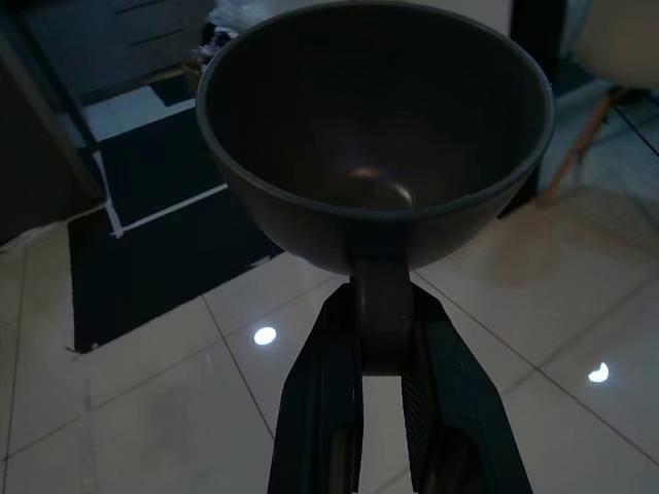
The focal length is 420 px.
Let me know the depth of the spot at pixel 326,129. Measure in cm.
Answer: 16.0
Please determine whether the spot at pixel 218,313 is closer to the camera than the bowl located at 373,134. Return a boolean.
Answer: False
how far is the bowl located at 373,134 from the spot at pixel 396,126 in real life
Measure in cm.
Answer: 0.9
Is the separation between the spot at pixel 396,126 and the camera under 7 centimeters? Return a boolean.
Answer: False
